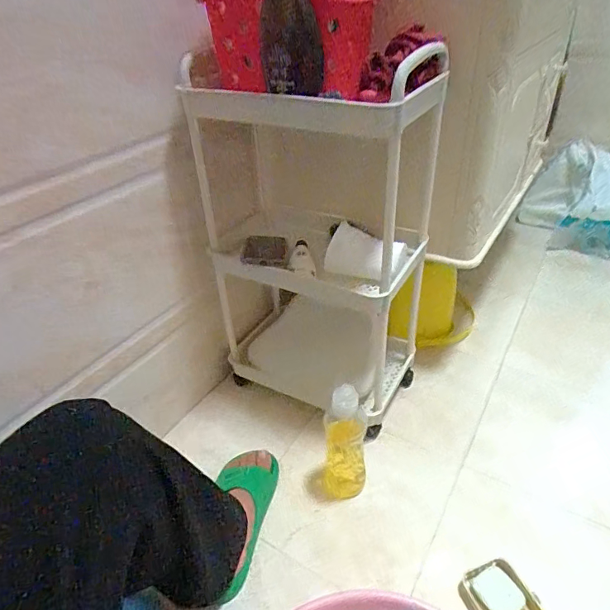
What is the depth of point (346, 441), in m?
0.74
